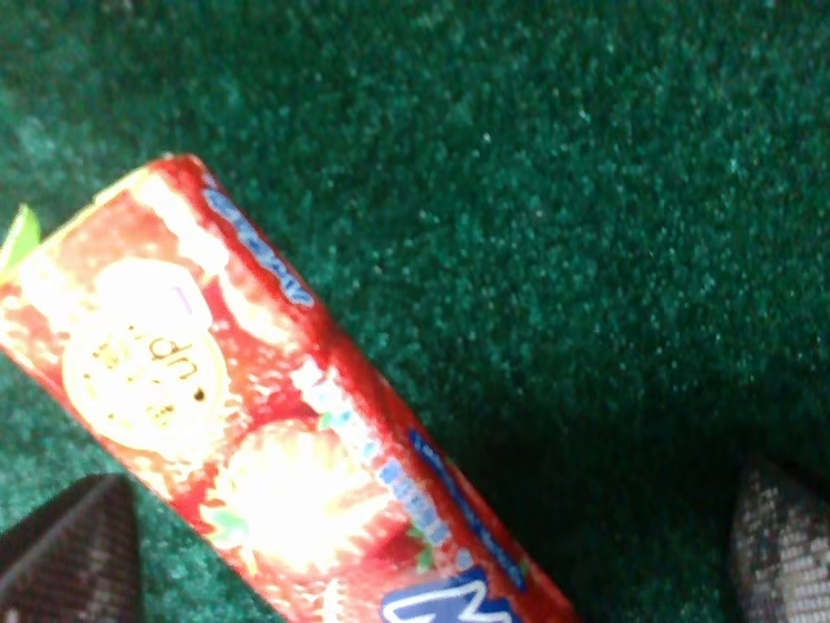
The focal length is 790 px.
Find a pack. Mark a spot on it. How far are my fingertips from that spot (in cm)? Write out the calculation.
Where the fingertips would meet: at (434, 509), depth ≈ 12.0 cm
Pack: at (245, 430), depth ≈ 9.5 cm
Ahead = object depth - fingertip depth = 9.5 - 12.0 = -2.5 cm
Right of the fingertips ≈ -2.3 cm
Down from the fingertips ≈ -1.6 cm
Straight-line distance = √(ahead² + right² + down²) = √((-2.5)² + (-2.3)² + (-1.6)²) = 3.8 cm
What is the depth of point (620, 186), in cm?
10.7
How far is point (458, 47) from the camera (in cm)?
10.0
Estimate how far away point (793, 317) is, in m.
0.114
